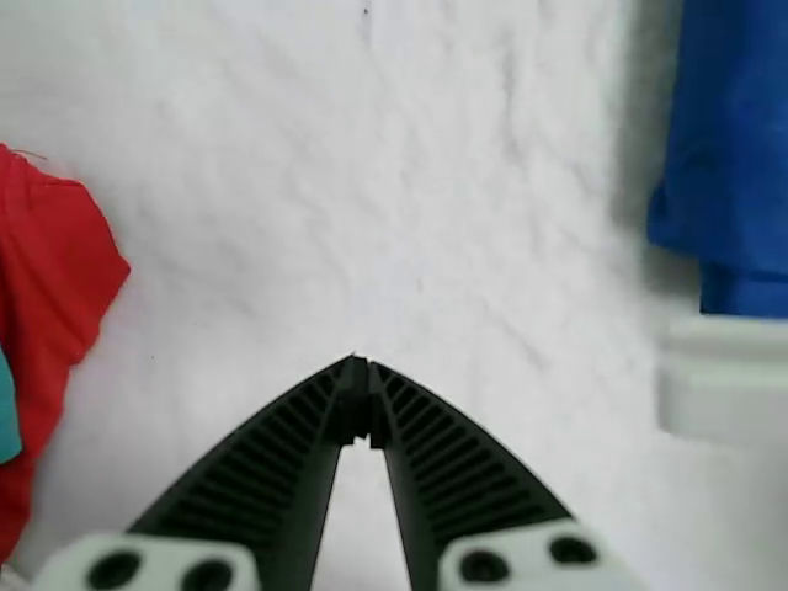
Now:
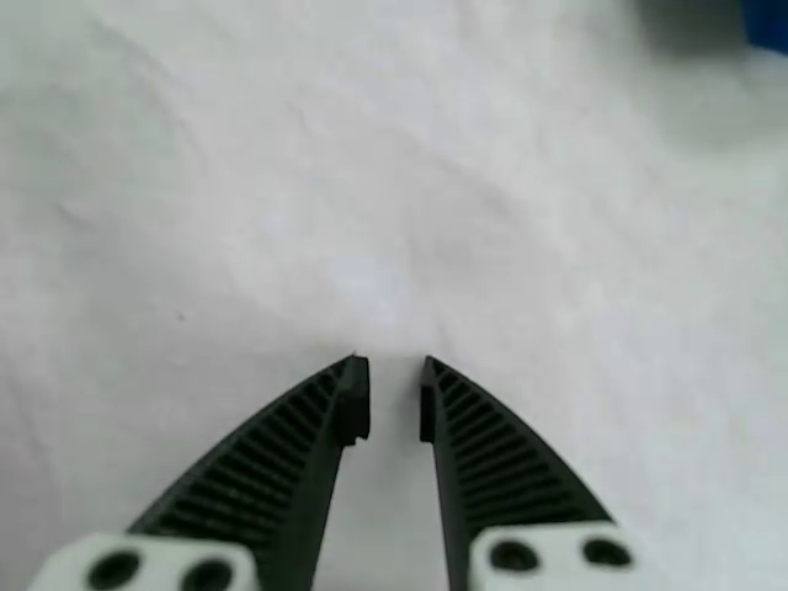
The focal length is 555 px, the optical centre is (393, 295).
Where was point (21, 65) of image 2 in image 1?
[236, 204]
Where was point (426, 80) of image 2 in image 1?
[505, 274]
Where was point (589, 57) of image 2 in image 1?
[608, 282]
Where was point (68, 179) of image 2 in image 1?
[253, 284]
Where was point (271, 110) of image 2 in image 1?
[402, 270]
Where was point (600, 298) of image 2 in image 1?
[586, 427]
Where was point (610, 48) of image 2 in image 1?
[621, 280]
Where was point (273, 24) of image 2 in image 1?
[416, 218]
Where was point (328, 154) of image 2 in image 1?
[433, 304]
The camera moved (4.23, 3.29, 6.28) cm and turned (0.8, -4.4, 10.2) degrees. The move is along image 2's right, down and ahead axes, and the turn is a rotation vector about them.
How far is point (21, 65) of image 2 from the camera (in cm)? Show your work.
Match in image 1: (236, 204)
Lens distortion: small
Corrected for the turn = (236, 204) rotated by (-0.8, 4.4, -10.2) degrees = (269, 238)
Shift in x = 269 - 21 = 248 px
Pixels from centre = 269 - 393 = -124 px
Depth = (focal length * move right - pixels from centre * move ahead) / shift = (555 * 4.23 - (-124) * 6.28) / 248 = (2347.65 - (-778.72)) / 248 = 3126.37 / 248 = 12.6 cm
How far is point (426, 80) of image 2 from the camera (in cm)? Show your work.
Match in image 1: (505, 274)
Lens distortion: small
Corrected for the turn = (505, 274) rotated by (-0.8, 4.4, -10.2) degrees = (545, 258)
Shift in y = 258 - 80 = 178 px
Pixels from centre = 258 - 295 = -37 px
Depth = (focal length * move down - pixels from centre * move ahead) / shift = (555 * 3.29 - (-37) * 6.28) / 178 = (1825.95 - (-232.36)) / 178 = 2058.31 / 178 = 11.6 cm
